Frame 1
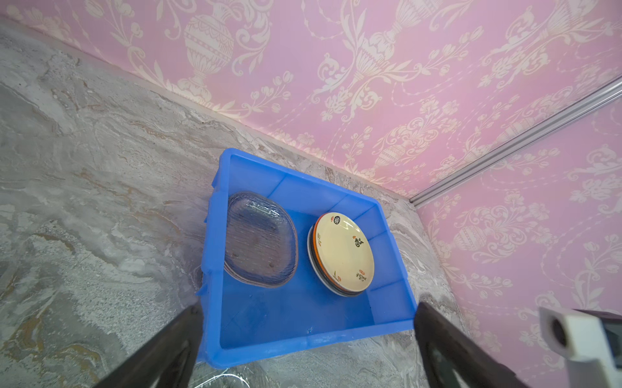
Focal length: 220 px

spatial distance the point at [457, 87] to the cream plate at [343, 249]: 46.6 cm
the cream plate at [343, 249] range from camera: 45.3 cm
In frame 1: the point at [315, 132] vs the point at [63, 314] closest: the point at [63, 314]
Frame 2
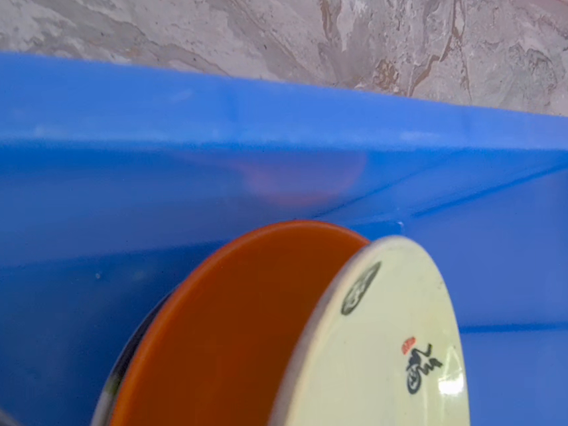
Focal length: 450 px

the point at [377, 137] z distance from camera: 10.2 cm
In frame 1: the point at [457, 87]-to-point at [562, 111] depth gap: 10.1 cm
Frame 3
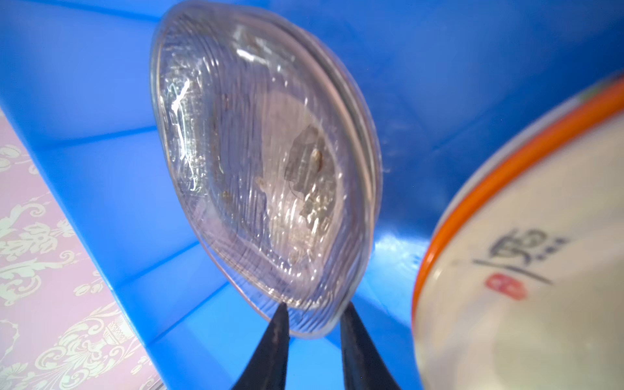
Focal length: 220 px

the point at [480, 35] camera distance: 6.4 cm
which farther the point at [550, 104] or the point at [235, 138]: the point at [235, 138]
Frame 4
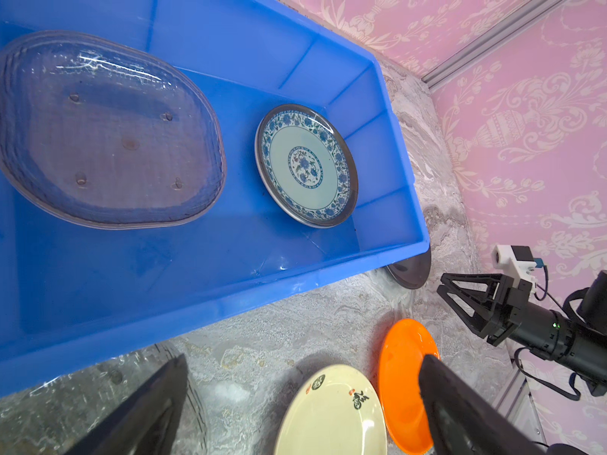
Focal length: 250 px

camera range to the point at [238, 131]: 28.6 cm
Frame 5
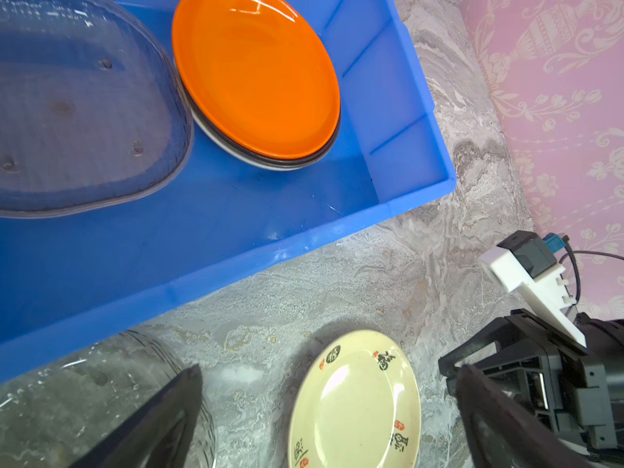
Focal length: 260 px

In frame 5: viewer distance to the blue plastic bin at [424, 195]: 22.0 cm
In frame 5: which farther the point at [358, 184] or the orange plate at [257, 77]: the point at [358, 184]
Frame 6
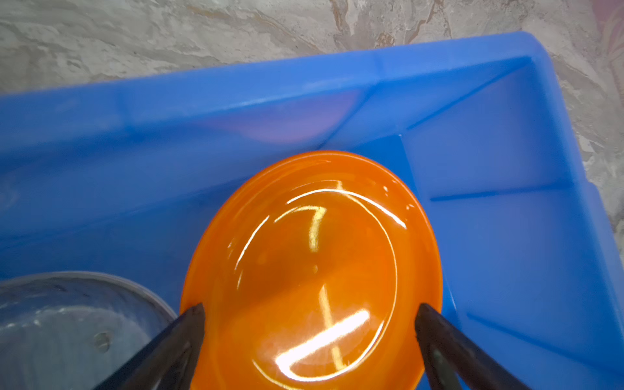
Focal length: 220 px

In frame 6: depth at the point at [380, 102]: 9.6 cm
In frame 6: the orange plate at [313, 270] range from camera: 12.1 cm
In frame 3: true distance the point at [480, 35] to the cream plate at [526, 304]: 7.1 cm
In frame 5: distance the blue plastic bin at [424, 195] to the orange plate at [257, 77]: 17.8 cm
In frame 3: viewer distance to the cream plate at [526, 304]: 5.6 cm
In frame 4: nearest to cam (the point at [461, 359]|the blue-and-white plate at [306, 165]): the blue-and-white plate at [306, 165]
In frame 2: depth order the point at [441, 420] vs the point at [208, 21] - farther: the point at [208, 21]
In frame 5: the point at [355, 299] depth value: 28.3 cm
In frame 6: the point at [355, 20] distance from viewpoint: 19.8 cm
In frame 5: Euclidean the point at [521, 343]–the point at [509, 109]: 58.7 cm
